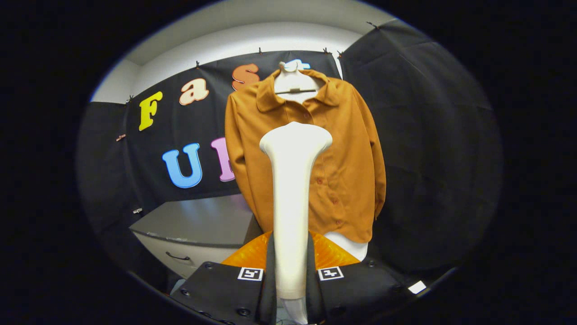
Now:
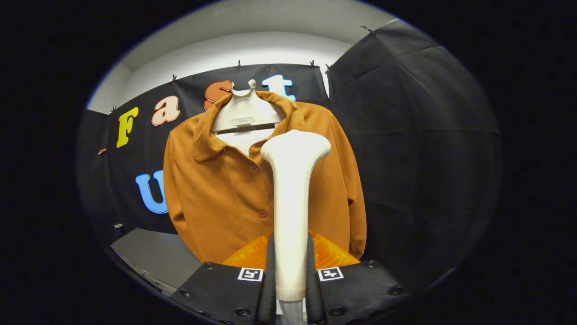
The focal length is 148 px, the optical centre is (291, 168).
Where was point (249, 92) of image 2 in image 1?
[296, 69]
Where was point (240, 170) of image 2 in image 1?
[297, 116]
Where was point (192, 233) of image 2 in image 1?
[252, 170]
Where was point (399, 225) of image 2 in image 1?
[411, 185]
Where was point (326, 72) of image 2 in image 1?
[338, 57]
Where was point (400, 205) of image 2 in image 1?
[410, 166]
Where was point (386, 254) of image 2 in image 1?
[401, 215]
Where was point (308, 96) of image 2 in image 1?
hidden
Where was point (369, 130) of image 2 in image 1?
[380, 105]
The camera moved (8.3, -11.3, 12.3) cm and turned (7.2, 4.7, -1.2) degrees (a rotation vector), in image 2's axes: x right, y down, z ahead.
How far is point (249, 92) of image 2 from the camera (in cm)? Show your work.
In image 1: (296, 69)
Lens distortion: too large to triangulate
Depth ≈ 30.0 cm
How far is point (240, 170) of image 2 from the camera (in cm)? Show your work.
In image 1: (297, 116)
Lens distortion: too large to triangulate
Depth ≈ 27.3 cm
